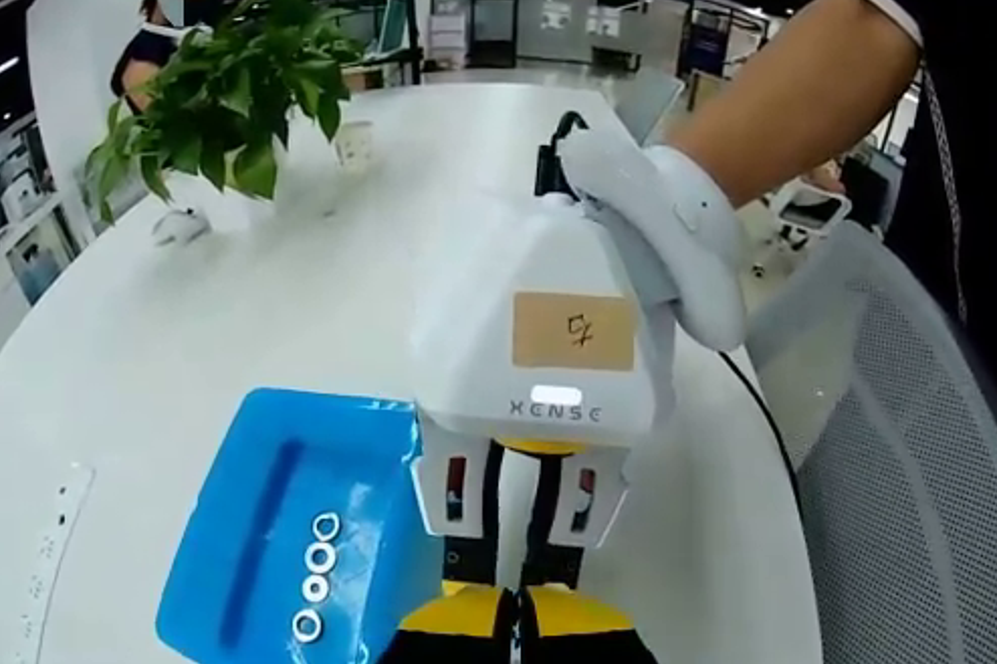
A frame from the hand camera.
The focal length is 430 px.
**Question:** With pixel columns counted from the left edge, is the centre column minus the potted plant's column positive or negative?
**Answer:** positive

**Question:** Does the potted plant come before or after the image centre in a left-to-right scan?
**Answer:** before

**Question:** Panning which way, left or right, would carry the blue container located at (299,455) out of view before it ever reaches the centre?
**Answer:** right

